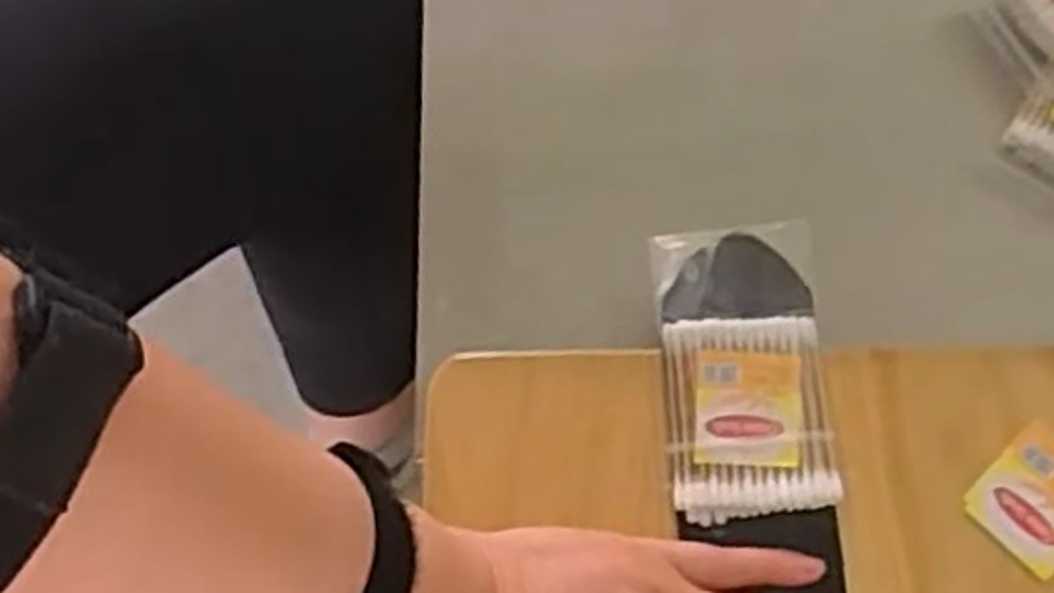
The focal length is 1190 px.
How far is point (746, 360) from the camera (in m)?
0.458
